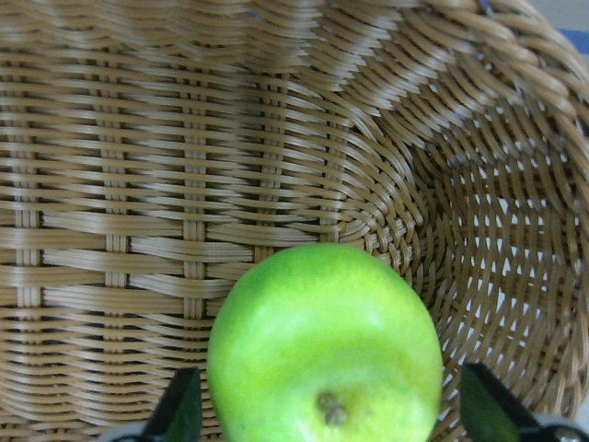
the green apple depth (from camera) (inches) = 5.4
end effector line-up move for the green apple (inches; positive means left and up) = (0.1, 0.8)
